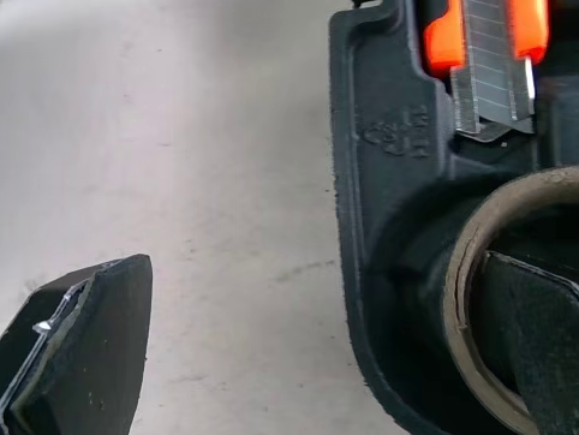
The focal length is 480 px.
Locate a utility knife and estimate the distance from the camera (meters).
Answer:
(485, 39), 0.112 meters

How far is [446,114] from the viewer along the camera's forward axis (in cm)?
11.0

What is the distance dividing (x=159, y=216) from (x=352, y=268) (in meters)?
0.07

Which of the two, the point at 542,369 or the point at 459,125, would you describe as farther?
the point at 459,125

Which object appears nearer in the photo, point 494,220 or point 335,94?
point 494,220

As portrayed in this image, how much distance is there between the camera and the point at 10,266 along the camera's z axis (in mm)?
168

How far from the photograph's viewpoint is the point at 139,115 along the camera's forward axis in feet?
0.53

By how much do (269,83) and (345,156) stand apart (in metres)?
0.05

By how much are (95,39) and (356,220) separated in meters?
0.13

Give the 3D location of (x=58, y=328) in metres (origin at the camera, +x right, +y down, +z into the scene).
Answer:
(-0.032, 0.015, 0.064)

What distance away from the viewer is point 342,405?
0.414 feet

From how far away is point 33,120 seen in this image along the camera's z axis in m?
0.17

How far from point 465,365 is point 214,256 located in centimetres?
8.0

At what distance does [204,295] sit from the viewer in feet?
0.47

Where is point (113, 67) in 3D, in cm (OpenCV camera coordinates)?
(-6.4, -5.4, 16.8)

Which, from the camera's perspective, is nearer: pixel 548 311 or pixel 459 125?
pixel 548 311

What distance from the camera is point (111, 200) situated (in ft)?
0.52

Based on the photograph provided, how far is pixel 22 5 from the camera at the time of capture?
0.615 feet
